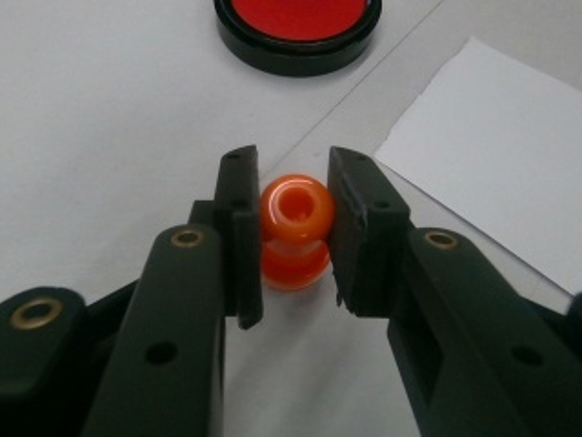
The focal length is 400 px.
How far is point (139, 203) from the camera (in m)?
0.130
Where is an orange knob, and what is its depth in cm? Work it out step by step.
Position in the image: (295, 199)
Edges: (297, 175), (297, 288)
Apparent size = 288 - 175 = 113 px
True size ≈ 3.1 cm
Depth = focal length * true size / apparent size = 400 * 3.1 / 113 = 11.0 cm
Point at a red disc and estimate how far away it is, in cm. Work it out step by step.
Position in the image: (295, 20)
Edges: (244, 20), (357, 20)
Apparent size = 357 - 244 = 113 px
True size ≈ 4.4 cm
Depth = focal length * true size / apparent size = 400 * 4.4 / 113 = 15.6 cm
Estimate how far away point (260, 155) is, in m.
0.140
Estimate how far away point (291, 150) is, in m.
0.141
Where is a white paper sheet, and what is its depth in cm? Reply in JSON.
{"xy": [513, 148], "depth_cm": 14.4}
